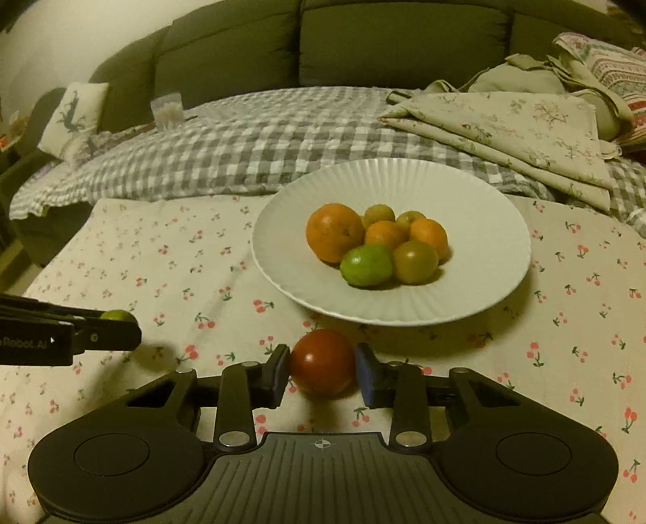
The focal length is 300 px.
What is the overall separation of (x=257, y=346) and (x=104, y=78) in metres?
1.425

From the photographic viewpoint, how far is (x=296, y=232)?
0.243 metres

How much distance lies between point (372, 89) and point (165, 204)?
54.2 centimetres

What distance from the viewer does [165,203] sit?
0.381 metres

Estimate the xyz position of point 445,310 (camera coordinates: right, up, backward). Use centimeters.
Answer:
(6.6, -1.7, -15.3)

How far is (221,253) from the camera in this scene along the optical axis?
0.274 m

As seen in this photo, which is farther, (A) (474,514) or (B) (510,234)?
(B) (510,234)

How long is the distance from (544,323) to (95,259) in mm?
482

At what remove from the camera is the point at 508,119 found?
33.7 cm

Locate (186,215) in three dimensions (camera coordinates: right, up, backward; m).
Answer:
(-0.175, 0.081, -0.349)

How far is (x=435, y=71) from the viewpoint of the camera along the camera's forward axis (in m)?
0.562

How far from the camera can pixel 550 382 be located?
0.138m

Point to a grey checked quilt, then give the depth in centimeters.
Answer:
[242,141], 35.5 centimeters

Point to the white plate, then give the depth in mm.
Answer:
[464, 194], 244 mm

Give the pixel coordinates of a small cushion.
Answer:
[75, 111]

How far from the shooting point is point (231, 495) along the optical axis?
40 mm

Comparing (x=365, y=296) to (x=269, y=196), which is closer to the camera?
(x=365, y=296)

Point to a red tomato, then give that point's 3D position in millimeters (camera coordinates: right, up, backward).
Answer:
[322, 359], at (-1, -37, -135)

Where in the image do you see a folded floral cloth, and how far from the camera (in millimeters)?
(505, 129), 316 millimeters

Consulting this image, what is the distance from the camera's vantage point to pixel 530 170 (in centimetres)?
25.3

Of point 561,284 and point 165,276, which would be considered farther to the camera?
point 165,276
